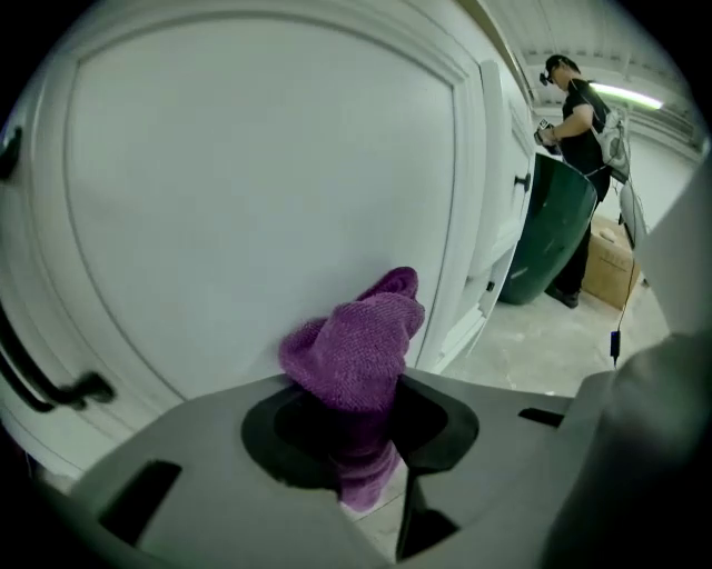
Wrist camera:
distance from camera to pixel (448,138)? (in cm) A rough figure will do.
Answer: It's roughly 8cm from the lens.
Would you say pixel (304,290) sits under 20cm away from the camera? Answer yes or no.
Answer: Yes.
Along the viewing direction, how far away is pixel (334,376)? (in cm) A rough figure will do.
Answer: It's 7cm away.
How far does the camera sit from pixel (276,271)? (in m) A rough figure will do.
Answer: It's about 0.06m away.
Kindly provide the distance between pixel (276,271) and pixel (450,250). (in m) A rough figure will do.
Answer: Close to 0.13m.
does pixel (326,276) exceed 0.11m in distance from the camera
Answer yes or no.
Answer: No.
